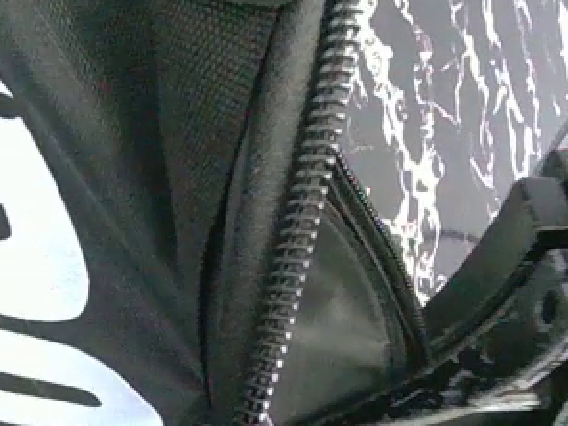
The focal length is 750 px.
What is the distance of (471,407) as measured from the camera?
0.184m

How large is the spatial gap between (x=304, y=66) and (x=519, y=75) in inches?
20.70

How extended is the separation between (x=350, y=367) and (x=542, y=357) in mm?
52

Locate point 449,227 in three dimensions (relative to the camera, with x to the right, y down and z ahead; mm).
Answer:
(111, 11, 516)

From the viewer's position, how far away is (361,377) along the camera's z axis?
202 mm

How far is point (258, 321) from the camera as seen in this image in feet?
0.335

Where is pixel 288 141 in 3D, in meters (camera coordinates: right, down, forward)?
(0.000, -0.009, 0.098)

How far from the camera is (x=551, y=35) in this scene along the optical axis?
62.9cm

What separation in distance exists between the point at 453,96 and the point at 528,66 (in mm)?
123

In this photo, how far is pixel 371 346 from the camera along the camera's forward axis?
0.196 meters

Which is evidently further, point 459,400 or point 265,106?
point 459,400

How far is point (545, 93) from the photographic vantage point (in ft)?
2.064

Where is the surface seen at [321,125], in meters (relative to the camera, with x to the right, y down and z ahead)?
(0.005, -0.011, 0.098)

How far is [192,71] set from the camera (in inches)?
4.11

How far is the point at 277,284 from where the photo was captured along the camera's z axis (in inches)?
3.98

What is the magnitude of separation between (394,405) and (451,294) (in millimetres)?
34

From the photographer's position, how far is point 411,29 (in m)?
0.459

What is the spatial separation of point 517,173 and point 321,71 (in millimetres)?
532

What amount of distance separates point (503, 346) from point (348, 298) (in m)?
0.039
